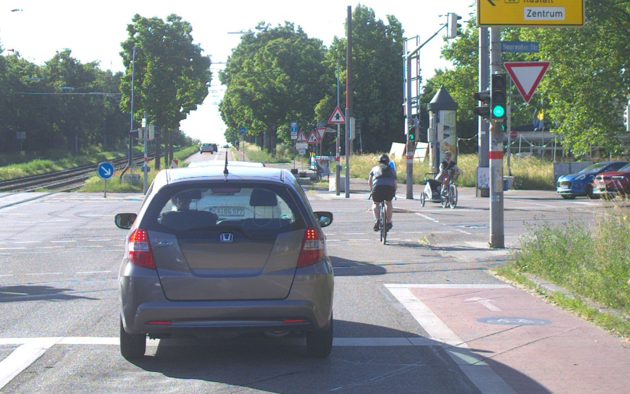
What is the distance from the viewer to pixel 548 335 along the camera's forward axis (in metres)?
12.9

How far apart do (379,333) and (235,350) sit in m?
2.47

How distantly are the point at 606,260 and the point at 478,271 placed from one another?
4.58 m

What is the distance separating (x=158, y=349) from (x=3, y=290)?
7.18 metres

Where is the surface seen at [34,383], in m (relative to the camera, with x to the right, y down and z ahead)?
(-1.98, 1.31, 9.80)

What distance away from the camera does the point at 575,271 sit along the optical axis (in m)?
16.5

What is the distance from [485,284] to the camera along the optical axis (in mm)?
18001

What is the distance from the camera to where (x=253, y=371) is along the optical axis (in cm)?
1045

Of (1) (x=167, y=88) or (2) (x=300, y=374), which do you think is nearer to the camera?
(2) (x=300, y=374)

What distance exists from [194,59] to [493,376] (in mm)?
66755

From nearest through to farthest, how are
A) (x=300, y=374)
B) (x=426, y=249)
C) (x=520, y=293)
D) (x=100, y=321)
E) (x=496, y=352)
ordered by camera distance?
(x=300, y=374) → (x=496, y=352) → (x=100, y=321) → (x=520, y=293) → (x=426, y=249)

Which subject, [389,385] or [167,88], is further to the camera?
[167,88]

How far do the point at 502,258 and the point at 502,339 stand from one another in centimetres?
1059

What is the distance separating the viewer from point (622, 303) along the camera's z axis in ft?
45.7

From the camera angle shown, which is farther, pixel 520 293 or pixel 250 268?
pixel 520 293

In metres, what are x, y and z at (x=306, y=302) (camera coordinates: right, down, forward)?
(-0.06, 0.76, 10.12)

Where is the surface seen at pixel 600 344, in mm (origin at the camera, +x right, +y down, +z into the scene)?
(2501, 1286, 12167)

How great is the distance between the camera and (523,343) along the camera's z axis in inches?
481

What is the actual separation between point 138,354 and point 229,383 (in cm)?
81

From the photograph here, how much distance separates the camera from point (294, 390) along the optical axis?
31.5 feet

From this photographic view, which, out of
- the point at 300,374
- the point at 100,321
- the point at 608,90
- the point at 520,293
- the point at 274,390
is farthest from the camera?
the point at 608,90

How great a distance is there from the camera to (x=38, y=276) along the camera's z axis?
756 inches

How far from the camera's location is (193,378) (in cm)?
1027
